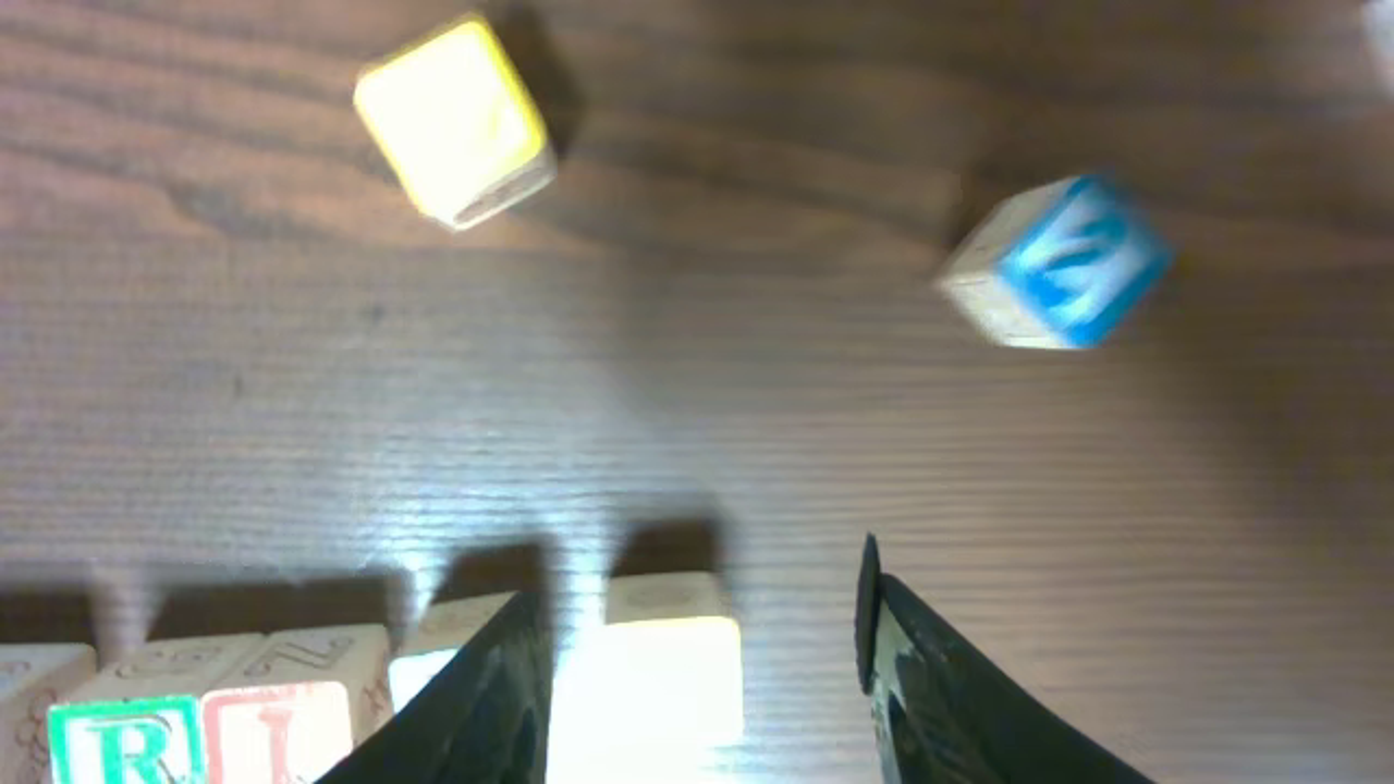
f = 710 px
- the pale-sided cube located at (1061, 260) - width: 0.044 meters
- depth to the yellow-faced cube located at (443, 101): 0.143 meters
